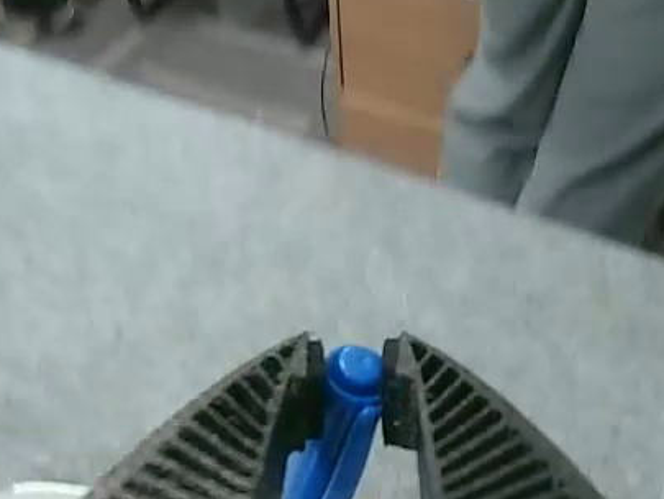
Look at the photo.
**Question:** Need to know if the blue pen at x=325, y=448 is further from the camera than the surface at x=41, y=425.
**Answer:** no

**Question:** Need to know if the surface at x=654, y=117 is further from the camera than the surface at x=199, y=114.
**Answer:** yes

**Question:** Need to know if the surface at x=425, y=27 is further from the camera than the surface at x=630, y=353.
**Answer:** yes

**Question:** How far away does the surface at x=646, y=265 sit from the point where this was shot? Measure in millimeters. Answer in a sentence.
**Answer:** The camera sees the surface at x=646, y=265 at a depth of 482 mm.

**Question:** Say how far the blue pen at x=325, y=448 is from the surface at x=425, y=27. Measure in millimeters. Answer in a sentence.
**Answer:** The straight-line distance between the blue pen at x=325, y=448 and the surface at x=425, y=27 is 1149 mm.

